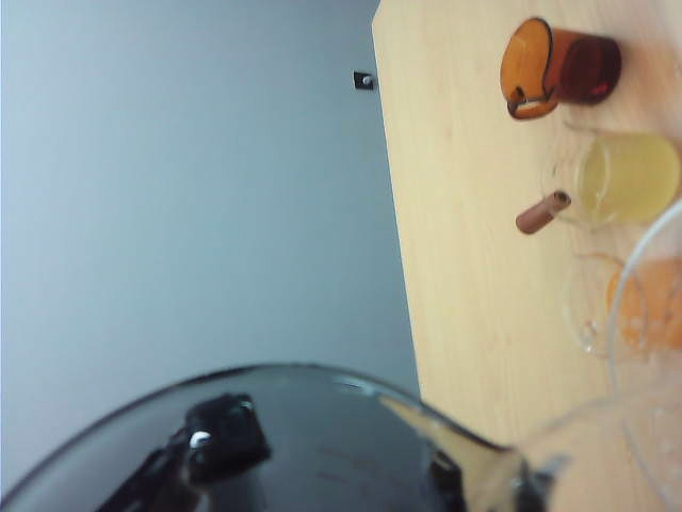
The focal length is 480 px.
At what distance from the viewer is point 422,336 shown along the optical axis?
64.9 centimetres

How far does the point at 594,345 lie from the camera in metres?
0.294

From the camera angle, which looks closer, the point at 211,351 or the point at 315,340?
the point at 211,351

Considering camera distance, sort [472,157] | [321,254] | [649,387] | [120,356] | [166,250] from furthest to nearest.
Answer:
[321,254], [166,250], [120,356], [472,157], [649,387]

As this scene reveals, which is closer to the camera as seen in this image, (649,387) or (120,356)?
(649,387)

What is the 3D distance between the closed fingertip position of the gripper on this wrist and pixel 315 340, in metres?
1.604

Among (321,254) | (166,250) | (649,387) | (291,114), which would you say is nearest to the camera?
(649,387)

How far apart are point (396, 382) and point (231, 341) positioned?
1.958ft

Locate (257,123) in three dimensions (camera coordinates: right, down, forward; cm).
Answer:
(-35.9, -52.0, 187.9)

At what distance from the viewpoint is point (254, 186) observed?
5.881ft

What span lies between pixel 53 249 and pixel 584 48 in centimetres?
154.4

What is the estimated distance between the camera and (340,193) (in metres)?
1.908

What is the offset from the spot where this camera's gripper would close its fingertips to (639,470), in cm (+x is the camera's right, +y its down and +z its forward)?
(20.1, 10.3, 22.6)

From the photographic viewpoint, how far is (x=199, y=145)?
1.753 meters

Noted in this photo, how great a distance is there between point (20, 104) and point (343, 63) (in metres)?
1.230

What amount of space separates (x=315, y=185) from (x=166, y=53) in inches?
28.52

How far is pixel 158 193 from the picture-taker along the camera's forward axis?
164.1cm

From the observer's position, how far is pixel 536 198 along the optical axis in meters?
0.422

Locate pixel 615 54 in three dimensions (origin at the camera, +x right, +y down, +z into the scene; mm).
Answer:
(181, -138, 332)

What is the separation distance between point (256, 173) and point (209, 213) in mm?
245

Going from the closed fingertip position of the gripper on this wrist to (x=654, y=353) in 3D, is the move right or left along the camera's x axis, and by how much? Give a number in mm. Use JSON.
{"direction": "right", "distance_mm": 203}

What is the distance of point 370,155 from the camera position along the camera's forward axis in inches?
79.32

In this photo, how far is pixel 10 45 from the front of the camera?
153.1cm

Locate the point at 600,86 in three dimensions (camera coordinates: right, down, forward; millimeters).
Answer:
(173, -118, 336)

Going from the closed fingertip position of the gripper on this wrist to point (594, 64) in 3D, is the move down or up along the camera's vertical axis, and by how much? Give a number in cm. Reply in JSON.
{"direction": "up", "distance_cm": 16.8}

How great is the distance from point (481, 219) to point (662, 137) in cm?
21.5

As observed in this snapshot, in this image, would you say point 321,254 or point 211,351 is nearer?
point 211,351
